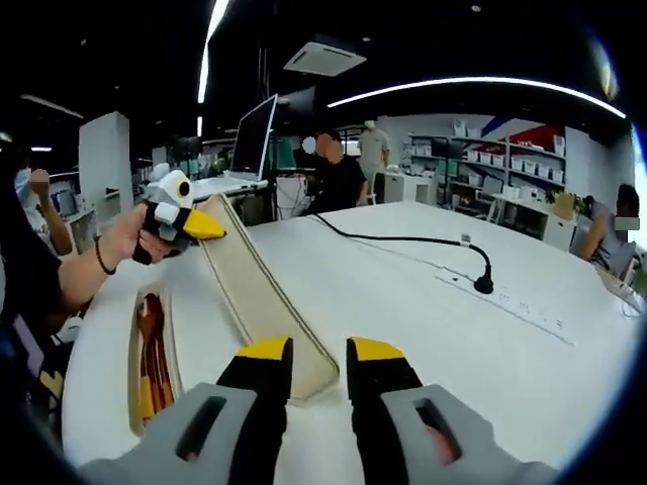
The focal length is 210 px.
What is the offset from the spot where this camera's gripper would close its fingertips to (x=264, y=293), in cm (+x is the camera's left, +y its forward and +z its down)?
(6.4, 6.4, -0.7)

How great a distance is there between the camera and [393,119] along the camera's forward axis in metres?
4.830

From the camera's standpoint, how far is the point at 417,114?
4.258 metres

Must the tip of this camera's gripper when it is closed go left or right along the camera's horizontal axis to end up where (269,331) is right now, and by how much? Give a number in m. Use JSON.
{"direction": "left", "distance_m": 0.056}

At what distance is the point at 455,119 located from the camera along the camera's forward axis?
3.649 metres

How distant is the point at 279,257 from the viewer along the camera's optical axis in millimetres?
394

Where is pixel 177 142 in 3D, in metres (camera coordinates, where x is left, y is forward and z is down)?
(2.614, 2.935, -1.818)

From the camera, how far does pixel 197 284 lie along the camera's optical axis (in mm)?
296

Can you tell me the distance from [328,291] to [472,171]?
4.973 m

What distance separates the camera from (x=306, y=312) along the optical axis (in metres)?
0.249

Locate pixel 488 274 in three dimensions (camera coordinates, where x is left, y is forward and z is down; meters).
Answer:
(-0.263, 0.255, 0.050)

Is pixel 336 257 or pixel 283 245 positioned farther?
pixel 283 245

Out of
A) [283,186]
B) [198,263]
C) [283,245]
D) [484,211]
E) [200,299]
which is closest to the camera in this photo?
[200,299]

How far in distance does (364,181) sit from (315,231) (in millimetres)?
1674

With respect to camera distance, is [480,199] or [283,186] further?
[480,199]

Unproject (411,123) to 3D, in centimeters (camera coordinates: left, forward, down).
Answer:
(-233.5, 448.5, -304.0)

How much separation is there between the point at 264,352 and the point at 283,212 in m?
1.947

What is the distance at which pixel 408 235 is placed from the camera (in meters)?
0.500

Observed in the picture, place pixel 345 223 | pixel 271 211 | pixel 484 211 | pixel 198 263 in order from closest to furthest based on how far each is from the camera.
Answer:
pixel 198 263 → pixel 345 223 → pixel 271 211 → pixel 484 211

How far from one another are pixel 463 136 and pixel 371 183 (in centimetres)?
348.1

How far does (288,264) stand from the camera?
0.367 m

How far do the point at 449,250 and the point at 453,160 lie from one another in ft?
11.562

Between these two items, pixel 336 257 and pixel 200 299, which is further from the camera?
pixel 336 257

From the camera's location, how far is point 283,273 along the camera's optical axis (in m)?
0.339

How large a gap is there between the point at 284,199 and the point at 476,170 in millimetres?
4226

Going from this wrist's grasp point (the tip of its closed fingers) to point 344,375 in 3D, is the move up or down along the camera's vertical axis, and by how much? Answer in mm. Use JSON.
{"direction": "down", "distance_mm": 63}

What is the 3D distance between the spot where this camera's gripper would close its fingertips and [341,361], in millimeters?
77
